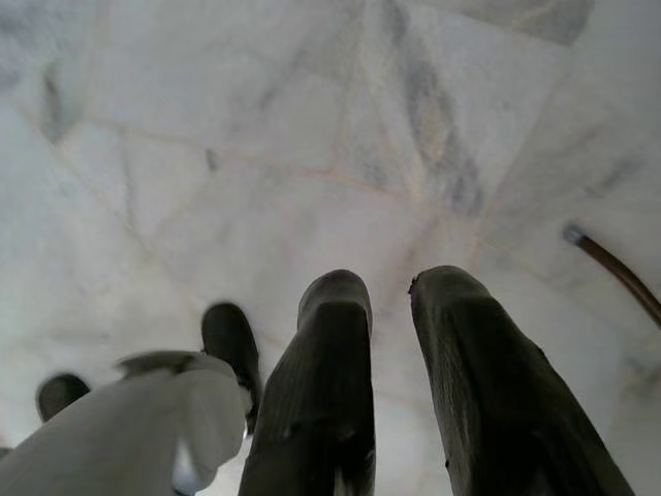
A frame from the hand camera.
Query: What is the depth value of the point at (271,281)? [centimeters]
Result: The camera is 64.8 cm from the point at (271,281).
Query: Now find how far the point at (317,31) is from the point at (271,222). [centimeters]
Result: Approximately 31.7 cm.
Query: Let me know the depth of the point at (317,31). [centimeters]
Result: I'd say 66.8 cm.
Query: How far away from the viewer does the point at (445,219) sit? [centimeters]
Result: Roughly 67.3 cm.
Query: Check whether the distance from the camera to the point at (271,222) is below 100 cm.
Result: Yes
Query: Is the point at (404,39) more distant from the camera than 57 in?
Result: No
